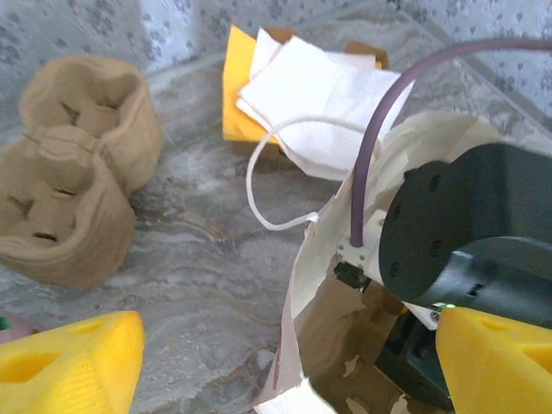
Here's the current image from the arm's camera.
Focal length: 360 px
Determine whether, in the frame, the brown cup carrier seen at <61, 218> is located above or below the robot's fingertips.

The brown cup carrier seen at <61, 218> appears above the robot's fingertips in the frame.

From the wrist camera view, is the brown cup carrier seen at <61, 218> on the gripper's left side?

Yes.

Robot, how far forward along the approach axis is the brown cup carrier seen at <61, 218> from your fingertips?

Looks like 0.215 m.

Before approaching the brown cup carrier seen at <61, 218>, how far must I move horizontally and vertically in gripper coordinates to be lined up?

Move the gripper 0.207 m left and 0.090 m down.

